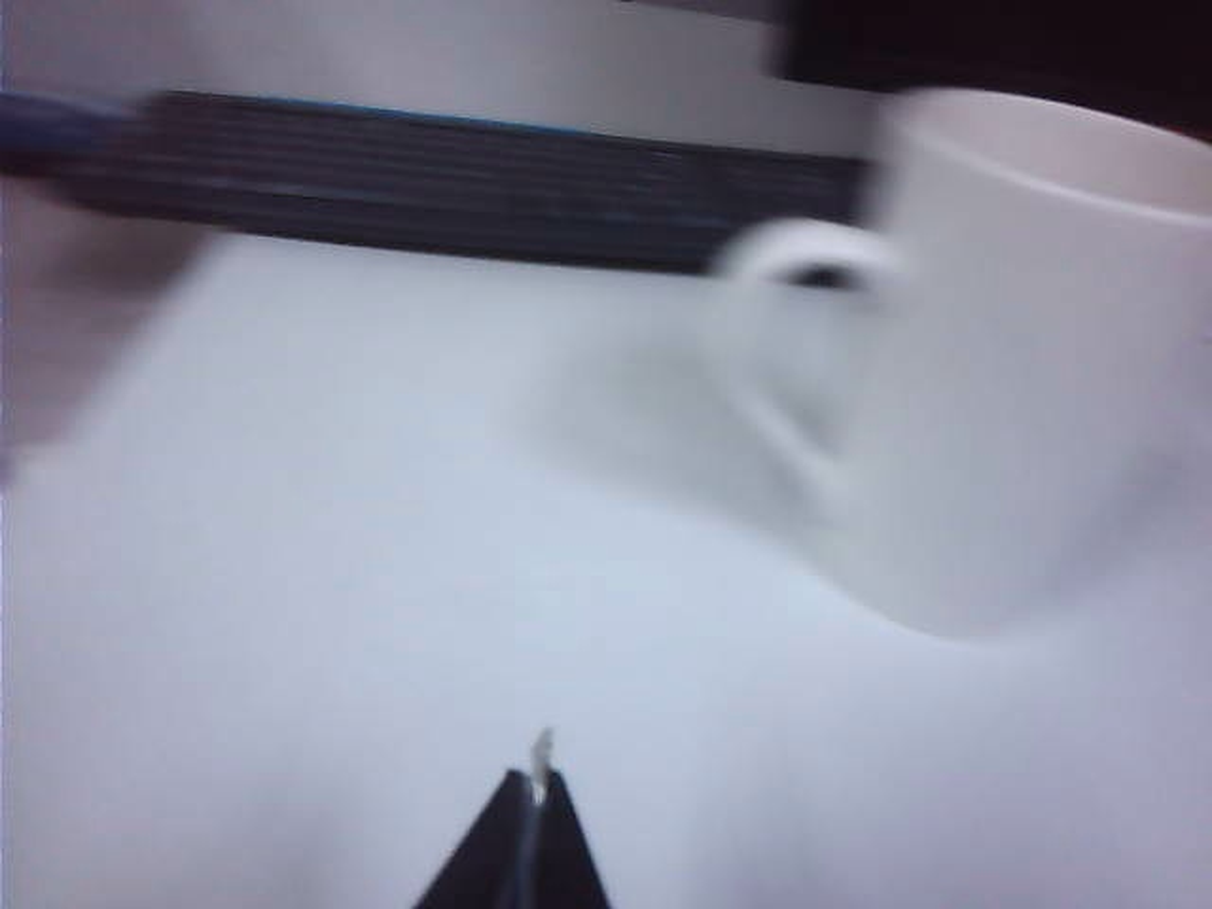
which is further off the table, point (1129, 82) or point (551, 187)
Point (1129, 82).
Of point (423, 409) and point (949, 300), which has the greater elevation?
Point (949, 300).
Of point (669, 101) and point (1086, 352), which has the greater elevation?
Point (1086, 352).
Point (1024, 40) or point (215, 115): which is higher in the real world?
Point (1024, 40).
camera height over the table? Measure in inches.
6.6 in.
